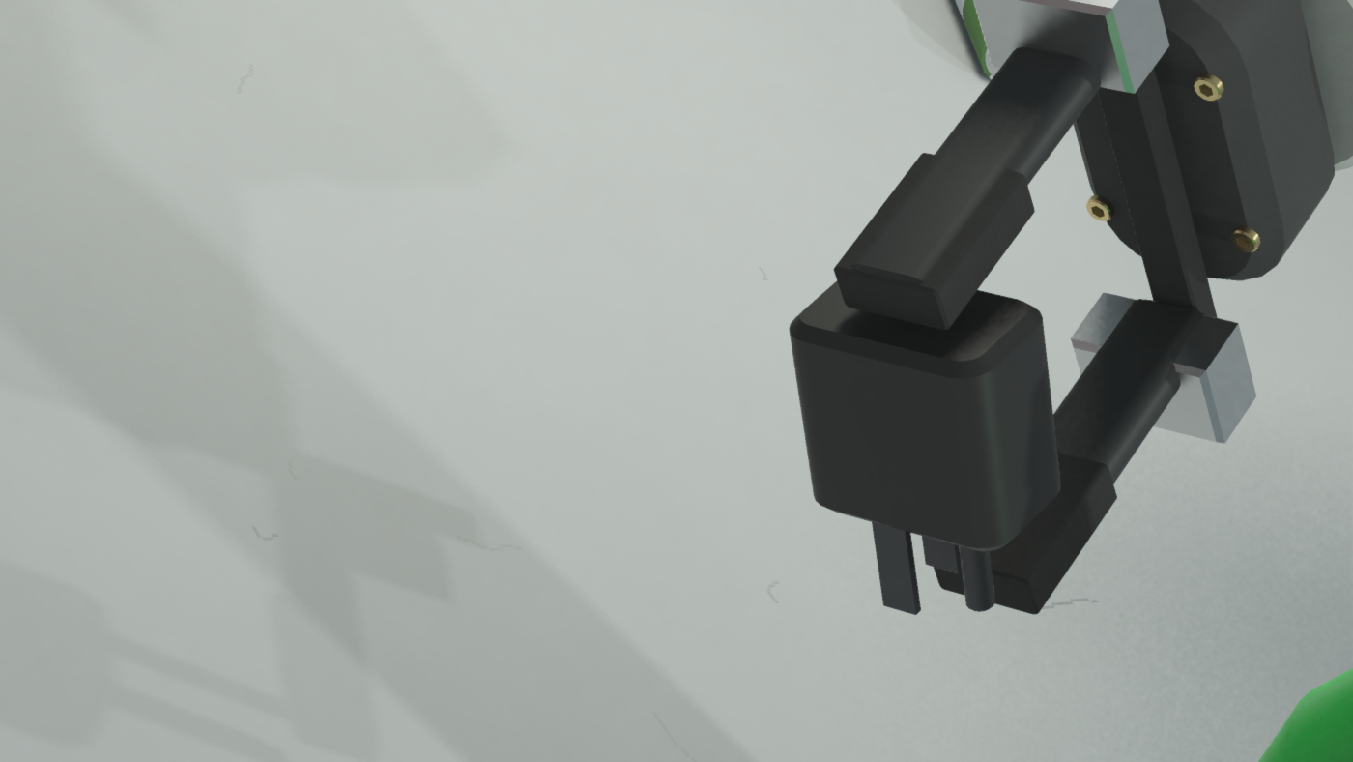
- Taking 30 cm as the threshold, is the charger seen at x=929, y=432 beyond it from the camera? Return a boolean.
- True
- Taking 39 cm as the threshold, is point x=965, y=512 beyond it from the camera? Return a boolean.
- True
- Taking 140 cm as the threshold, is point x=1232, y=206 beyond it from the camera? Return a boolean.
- False
